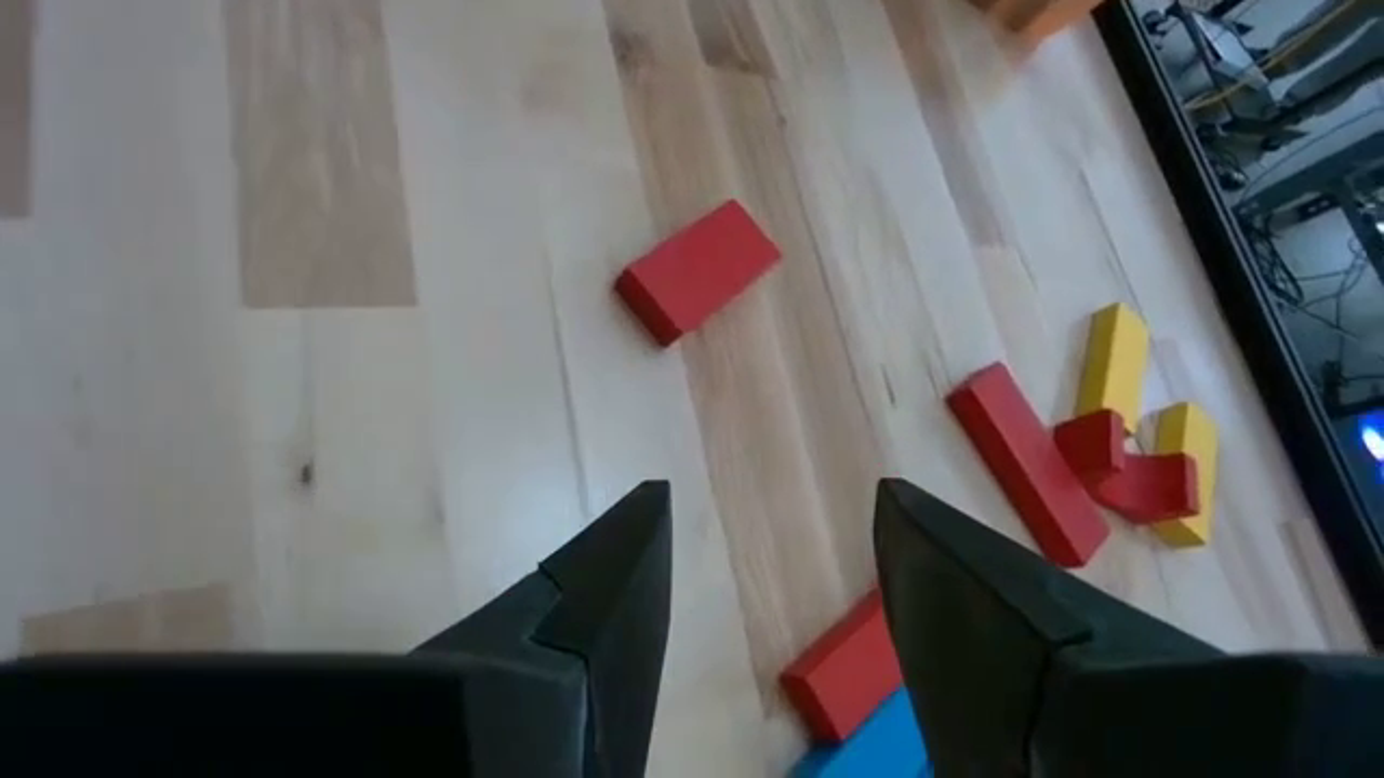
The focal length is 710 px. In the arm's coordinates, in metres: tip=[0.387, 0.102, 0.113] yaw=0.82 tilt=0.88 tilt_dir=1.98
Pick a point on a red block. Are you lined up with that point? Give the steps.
Red block: pixel (688, 277)
Where the gripper would land, going straight down: (567, 606)
Offset right in the image ≈ 0.029 m
Offset up in the image ≈ 0.111 m
Image right, in the arm's axes = (cos(yaw), sin(yaw)) = (cos(0.82), sin(0.82)) = (0.682, 0.731)
Image up, in the arm's axes = (-sin(yaw), cos(yaw)) = (-0.731, 0.682)
Move = offset right · image right + offset up · image up = 0.029 · (0.682, 0.731) + 0.111 · (-0.731, 0.682) = (-0.061, 0.097) m
New position = tip + move = (0.387, 0.102) + (-0.061, 0.097) = (0.326, 0.199) m
Distance to move = √((-0.061)² + 0.097²) = 0.115 m
Lined up (within 0.02 m)? 0.115 ≥ 0.02, so no
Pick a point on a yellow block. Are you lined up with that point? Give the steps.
Yellow block: pixel (1116, 346)
Where the gripper would land, going straight down: (567, 606)
Offset right in the image ≈ 0.271 m
Offset up in the image ≈ 0.142 m
Image right, in the arm's axes = (cos(yaw), sin(yaw)) = (cos(0.82), sin(0.82)) = (0.682, 0.731)
Image up, in the arm's axes = (-sin(yaw), cos(yaw)) = (-0.731, 0.682)
Move = offset right · image right + offset up · image up = 0.271 · (0.682, 0.731) + 0.142 · (-0.731, 0.682) = (0.081, 0.295) m
New position = tip + move = (0.387, 0.102) + (0.081, 0.295) = (0.468, 0.397) m
Distance to move = √(0.081² + 0.295²) = 0.306 m
Lined up (within 0.02 m)? 0.306 ≥ 0.02, so no
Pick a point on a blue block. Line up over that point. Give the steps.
Blue block: pixel (876, 742)
Where the gripper would land, going straight down: (567, 606)
Offset right in the image ≈ 0.100 m
Offset up in the image ≈ -0.037 m
Image right, in the arm's axes = (cos(yaw), sin(yaw)) = (cos(0.82), sin(0.82)) = (0.682, 0.731)
Image up, in the arm's axes = (-sin(yaw), cos(yaw)) = (-0.731, 0.682)
Move = offset right · image right + offset up · image up = 0.100 · (0.682, 0.731) + (-0.037) · (-0.731, 0.682) = (0.095, 0.048) m
New position = tip + move = (0.387, 0.102) + (0.095, 0.048) = (0.482, 0.150) m
Distance to move = √(0.095² + 0.048²) = 0.106 m
Lined up to begin with (within 0.02 m)? 0.106 ≥ 0.02, so no
